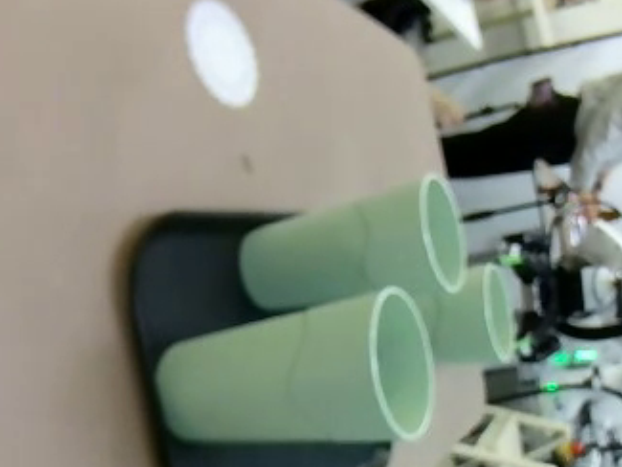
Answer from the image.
1. I'm trying to tell which is farther from the camera, the cup at 337,372 or the white coaster at 217,39.
The white coaster
2. How wide does the hand have to open to take the cup at 337,372 (meters)?
~0.075 m
3. longest dimension the cup at 337,372
Give it in meters.
~0.172 m
